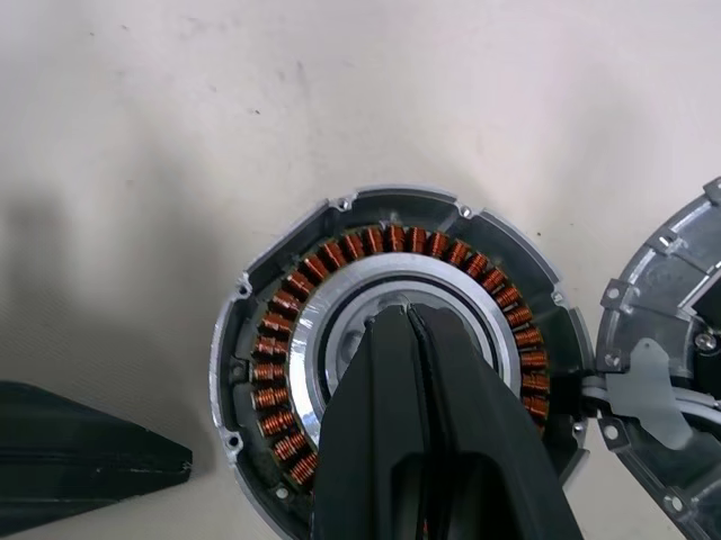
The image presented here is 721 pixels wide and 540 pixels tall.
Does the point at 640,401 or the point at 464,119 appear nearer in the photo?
the point at 640,401

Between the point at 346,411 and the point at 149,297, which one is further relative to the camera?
the point at 149,297

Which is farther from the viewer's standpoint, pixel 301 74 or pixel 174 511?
pixel 301 74

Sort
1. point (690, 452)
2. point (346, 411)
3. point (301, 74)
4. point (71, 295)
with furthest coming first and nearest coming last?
point (301, 74) → point (71, 295) → point (690, 452) → point (346, 411)

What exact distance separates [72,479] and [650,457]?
0.396 ft

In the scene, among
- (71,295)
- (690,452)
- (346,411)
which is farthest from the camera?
(71,295)

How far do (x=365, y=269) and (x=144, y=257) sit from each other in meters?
0.07

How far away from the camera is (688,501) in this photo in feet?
0.28

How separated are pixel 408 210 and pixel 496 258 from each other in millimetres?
26

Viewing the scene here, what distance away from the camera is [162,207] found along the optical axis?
0.14 m

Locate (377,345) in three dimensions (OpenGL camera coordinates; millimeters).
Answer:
(4, -13, -73)

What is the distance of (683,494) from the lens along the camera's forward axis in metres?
0.09

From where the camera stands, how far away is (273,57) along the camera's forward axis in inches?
6.40

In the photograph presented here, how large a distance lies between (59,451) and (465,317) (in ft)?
0.30

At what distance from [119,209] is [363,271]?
3.23 inches

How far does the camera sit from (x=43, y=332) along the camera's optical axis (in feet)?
0.40

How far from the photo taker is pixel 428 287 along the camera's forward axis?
0.11 m

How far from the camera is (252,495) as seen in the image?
0.10 meters

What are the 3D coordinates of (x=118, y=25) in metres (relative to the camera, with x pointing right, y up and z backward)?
(-0.084, 0.086, -0.157)

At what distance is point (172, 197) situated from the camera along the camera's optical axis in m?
0.14

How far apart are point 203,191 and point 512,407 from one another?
0.380 feet

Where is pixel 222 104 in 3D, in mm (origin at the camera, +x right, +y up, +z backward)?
(-46, 57, -154)

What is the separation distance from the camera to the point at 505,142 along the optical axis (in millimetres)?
163
